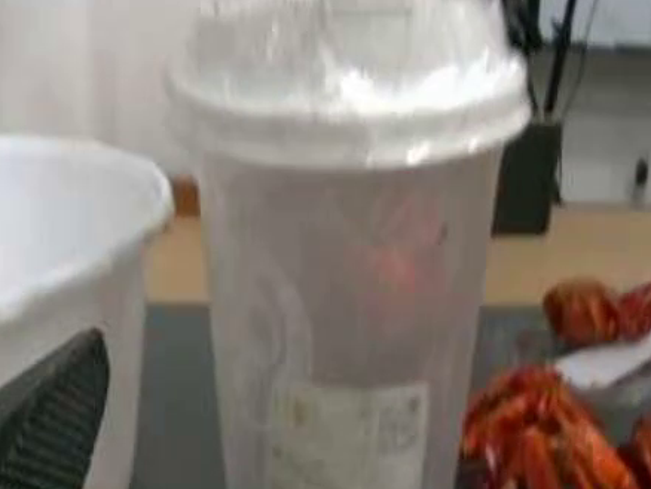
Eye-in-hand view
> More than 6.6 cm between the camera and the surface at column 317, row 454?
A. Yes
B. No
A. Yes
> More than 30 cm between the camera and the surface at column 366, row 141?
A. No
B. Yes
A. No
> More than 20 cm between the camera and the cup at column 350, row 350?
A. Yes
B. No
B. No
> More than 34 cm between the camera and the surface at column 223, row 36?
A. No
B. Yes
A. No
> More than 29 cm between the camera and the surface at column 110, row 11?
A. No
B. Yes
B. Yes
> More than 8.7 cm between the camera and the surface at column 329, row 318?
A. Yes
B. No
A. Yes
